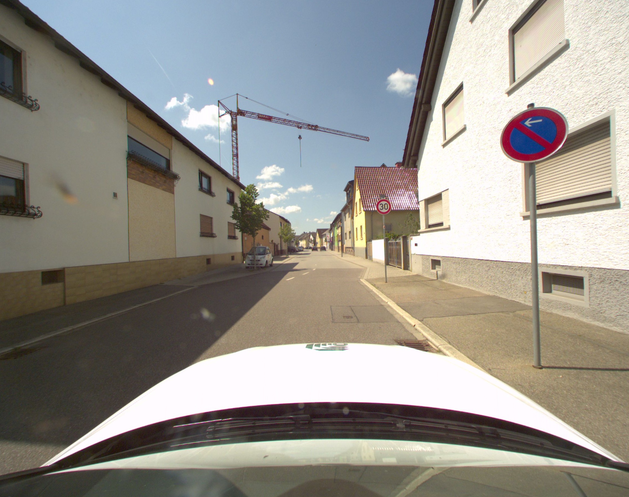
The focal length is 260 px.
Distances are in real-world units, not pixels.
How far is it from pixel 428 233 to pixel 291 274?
7.19 meters

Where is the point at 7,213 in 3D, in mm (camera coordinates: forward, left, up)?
(6053, 6888, 775)

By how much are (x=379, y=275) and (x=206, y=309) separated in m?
7.95

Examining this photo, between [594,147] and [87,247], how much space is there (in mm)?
12367

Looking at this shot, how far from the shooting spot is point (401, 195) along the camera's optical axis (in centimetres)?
2694

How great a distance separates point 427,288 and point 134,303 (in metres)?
8.92

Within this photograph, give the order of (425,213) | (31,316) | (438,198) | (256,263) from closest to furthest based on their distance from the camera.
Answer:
(31,316)
(438,198)
(425,213)
(256,263)

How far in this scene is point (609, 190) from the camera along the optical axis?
3.73 metres

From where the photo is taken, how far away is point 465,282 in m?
7.81

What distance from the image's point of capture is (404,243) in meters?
13.5

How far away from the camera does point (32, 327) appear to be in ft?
18.4

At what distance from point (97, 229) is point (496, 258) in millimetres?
11740

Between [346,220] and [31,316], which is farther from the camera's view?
[346,220]

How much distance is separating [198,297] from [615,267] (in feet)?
31.4

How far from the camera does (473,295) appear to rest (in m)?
6.64

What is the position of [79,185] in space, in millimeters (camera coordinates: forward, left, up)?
(7924, 6955, 1867)

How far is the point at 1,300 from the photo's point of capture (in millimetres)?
5960

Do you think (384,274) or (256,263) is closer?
(384,274)

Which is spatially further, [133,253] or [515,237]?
[133,253]

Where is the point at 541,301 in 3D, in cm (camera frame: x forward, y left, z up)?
(504, -457, -104)

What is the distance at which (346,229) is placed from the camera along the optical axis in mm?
39791

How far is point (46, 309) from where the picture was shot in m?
6.94

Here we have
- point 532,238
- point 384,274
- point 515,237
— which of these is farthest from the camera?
point 384,274
